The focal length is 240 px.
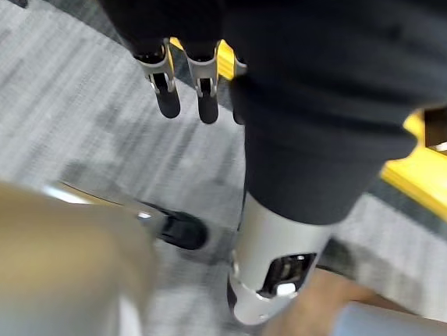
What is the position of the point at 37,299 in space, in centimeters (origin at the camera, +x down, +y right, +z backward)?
(6.8, -9.6, -12.5)

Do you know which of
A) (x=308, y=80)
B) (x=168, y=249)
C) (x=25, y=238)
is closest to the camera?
(x=308, y=80)

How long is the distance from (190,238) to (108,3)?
1.621ft

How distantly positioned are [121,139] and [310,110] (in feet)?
1.892

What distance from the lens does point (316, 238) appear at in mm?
68

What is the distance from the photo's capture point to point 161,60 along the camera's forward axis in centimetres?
14.0

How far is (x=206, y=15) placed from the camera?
0.069m

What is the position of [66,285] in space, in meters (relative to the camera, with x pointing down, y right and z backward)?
(0.065, -0.087, -0.135)

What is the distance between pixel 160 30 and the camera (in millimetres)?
81

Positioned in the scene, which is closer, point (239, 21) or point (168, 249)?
point (239, 21)

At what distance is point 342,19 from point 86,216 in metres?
0.195

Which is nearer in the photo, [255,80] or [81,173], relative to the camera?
[255,80]

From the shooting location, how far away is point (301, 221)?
6.4 centimetres

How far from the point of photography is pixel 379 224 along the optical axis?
0.638m

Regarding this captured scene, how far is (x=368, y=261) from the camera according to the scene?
602 millimetres

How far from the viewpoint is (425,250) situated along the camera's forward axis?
671mm

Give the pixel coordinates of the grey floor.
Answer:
(60,100)

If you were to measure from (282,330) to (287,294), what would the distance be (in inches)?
19.96
